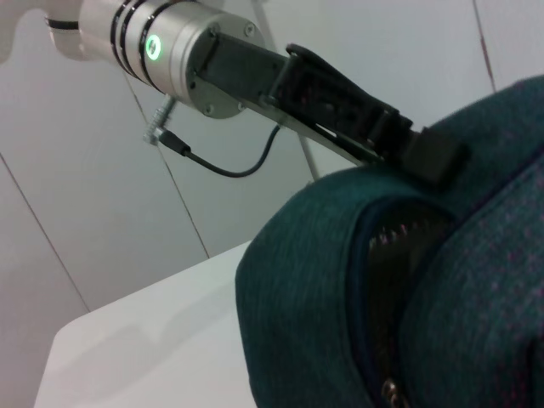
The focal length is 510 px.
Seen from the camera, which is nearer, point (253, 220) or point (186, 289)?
point (186, 289)

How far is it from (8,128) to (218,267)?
761 millimetres

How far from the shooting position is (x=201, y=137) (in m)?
1.159

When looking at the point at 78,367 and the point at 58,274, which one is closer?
the point at 78,367

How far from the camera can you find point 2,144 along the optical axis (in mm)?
1157

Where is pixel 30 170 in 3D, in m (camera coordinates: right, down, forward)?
(-0.565, -0.080, 1.186)

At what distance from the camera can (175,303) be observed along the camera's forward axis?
0.589 metres

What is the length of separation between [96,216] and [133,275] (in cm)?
19.5

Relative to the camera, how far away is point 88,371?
51.0 cm

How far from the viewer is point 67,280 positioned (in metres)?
1.326

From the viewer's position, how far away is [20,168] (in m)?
1.182

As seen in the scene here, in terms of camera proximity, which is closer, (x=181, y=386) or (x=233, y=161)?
(x=181, y=386)

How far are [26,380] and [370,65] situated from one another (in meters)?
1.250

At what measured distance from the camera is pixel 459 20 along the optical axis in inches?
21.77

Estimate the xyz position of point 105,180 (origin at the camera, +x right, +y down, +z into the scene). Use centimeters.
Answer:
(-40.3, -5.9, 121.2)

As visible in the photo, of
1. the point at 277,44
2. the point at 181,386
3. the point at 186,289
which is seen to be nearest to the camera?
the point at 181,386

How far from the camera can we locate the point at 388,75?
2.403 feet

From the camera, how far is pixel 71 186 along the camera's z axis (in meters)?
1.210

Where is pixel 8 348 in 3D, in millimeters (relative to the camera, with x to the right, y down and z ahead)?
(-712, 376, 1371)

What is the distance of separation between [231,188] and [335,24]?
0.538 m

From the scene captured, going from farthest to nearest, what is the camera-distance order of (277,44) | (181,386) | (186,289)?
(277,44) → (186,289) → (181,386)

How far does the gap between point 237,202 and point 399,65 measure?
2.101 ft

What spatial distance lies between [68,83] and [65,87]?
0.040 ft
